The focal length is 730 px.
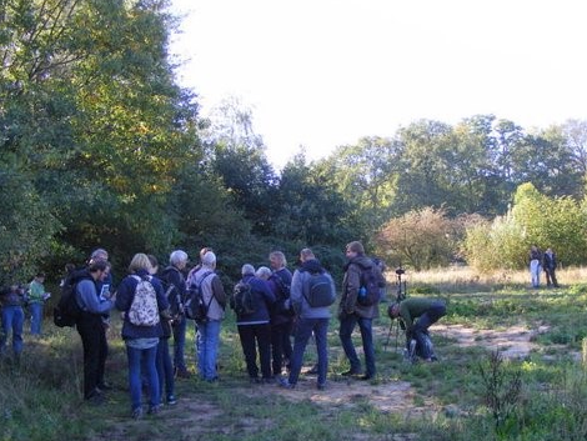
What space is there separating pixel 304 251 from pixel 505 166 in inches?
2713

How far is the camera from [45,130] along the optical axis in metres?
14.9

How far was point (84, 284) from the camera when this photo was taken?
28.0 ft

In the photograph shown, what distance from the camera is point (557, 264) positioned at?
39734 millimetres

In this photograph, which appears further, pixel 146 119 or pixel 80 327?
pixel 146 119

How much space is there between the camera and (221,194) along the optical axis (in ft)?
96.9

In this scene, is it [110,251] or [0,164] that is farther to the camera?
[110,251]

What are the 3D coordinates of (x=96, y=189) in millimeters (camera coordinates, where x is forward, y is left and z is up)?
(16954, 4559, 720)

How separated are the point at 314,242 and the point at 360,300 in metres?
22.2

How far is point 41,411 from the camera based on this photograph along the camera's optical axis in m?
7.24

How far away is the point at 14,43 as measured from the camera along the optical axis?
18.2 metres

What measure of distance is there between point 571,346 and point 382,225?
125 feet

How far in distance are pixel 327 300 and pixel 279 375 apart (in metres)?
1.53

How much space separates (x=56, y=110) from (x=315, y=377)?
31.3 feet

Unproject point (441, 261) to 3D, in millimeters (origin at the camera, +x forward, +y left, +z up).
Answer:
(44331, -9059, -2525)

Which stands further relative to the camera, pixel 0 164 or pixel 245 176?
pixel 245 176

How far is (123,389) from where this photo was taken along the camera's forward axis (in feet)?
30.8

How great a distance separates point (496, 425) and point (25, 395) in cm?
488

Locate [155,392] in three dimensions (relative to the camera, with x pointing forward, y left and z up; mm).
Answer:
(8024, 1531, -1913)

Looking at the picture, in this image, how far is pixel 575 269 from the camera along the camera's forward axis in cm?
3624

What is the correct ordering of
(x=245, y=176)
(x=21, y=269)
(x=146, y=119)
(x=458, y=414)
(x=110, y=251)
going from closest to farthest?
(x=458, y=414) < (x=21, y=269) < (x=146, y=119) < (x=110, y=251) < (x=245, y=176)

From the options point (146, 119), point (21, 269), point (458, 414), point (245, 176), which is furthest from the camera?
point (245, 176)

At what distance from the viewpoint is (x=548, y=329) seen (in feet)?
48.0
